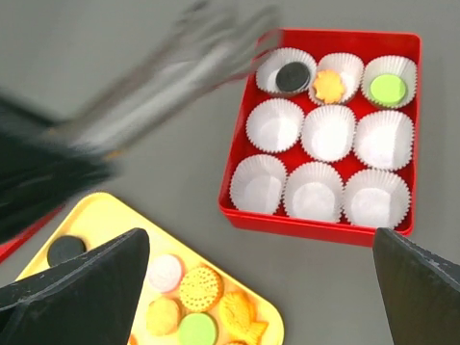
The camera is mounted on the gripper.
A tool is carried from the round orange cookie located at (202,282) straight over to the black cookie located at (67,248). Does it head left or right in the picture? Answer in JSON. Answer: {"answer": "left"}
If the image is rotated 180 degrees, which side of the round orange cookie located at (202,282) does the black cookie located at (67,248) end up on: right or left? Answer in JSON. Answer: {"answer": "right"}
